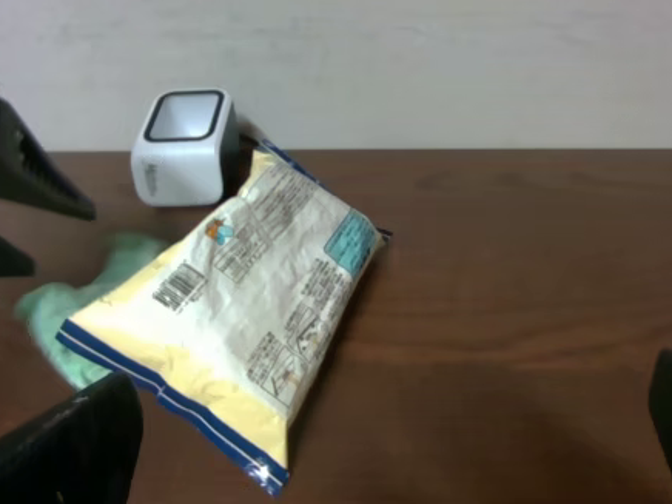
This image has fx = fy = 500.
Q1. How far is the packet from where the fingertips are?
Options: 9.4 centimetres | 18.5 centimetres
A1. 18.5 centimetres

